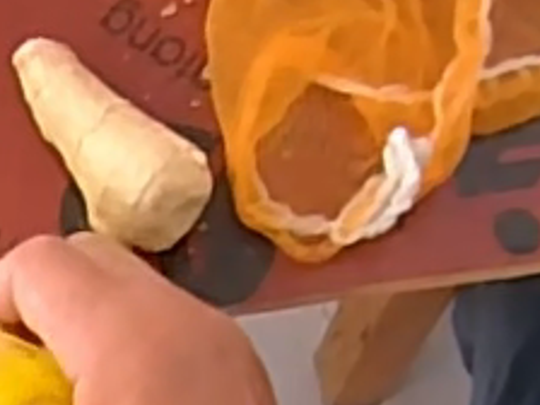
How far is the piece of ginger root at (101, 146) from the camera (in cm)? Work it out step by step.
Endpoints: (11, 64), (203, 212)
Real span ≈ 7.9 cm
Span in the image = √((203 − 11)² + (212 − 64)²) = 242 px
Focal length ≈ 1340 px
Distance from the camera = focal length × real span ÷ span in the image = 1340 × 7.9 ÷ 242 = 43.7 cm
